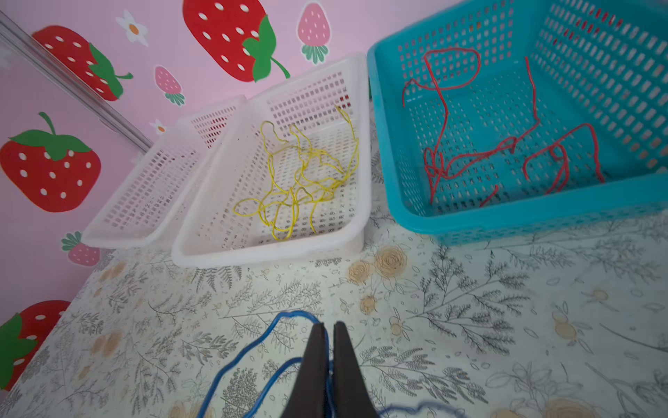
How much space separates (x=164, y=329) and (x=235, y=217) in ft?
0.659

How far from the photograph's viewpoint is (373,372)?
9.11 inches

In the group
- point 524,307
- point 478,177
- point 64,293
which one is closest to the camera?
point 524,307

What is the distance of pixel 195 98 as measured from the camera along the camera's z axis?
2.005 feet

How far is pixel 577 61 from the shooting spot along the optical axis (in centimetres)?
28.4

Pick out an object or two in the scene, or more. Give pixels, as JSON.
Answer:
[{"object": "blue strand", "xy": [253, 347]}]

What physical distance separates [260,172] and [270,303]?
237 millimetres

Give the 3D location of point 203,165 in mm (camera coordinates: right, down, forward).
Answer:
(-219, -61, 403)

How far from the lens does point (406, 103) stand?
0.431m

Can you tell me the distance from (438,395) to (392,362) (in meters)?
0.044

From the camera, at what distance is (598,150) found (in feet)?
0.829

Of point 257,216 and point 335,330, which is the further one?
point 257,216

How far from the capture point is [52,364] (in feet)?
1.435

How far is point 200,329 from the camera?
0.345 meters

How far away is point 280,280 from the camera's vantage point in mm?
335

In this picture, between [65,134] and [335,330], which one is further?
[65,134]

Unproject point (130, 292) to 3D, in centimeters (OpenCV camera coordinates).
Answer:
(-40.0, 16.7, 46.7)

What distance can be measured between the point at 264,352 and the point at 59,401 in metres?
0.394
